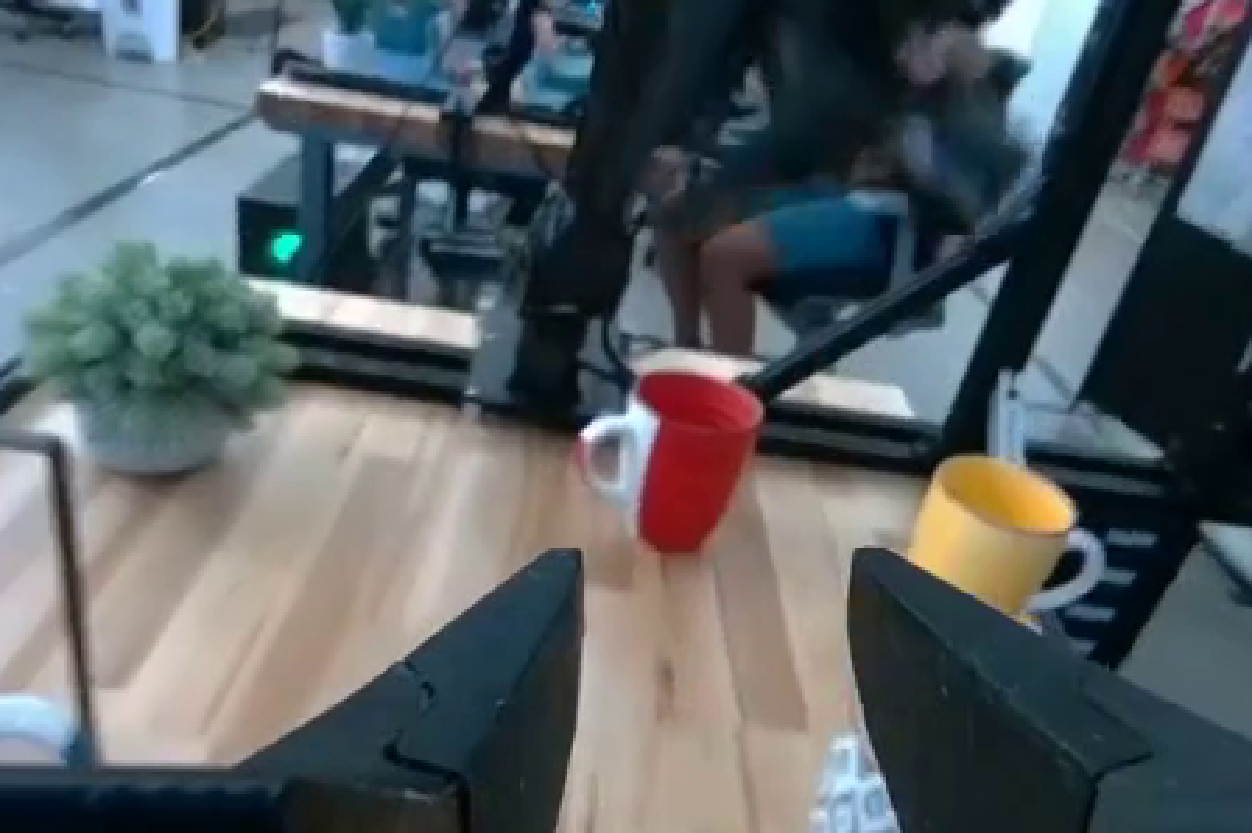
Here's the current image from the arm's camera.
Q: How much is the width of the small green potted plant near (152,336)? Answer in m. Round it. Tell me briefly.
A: Just about 0.12 metres.
